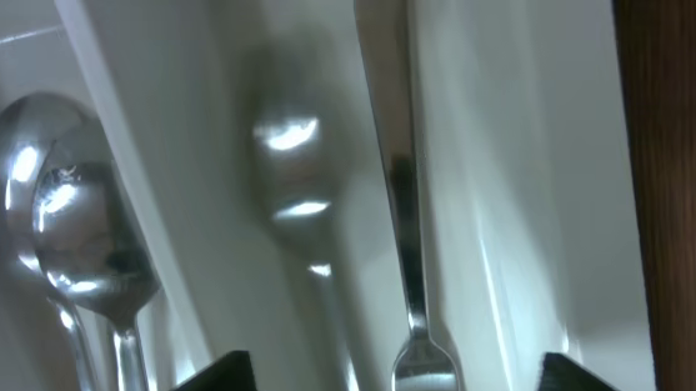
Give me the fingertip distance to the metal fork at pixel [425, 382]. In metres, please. Around 0.072 m to the metal fork at pixel [425, 382].
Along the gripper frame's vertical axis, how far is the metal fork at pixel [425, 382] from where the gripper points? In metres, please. The TCP, moving up or down in the tool frame to center on the metal fork at pixel [425, 382], needs to go 0.053 m down.
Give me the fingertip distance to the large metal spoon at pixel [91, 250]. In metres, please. Around 0.113 m to the large metal spoon at pixel [91, 250].
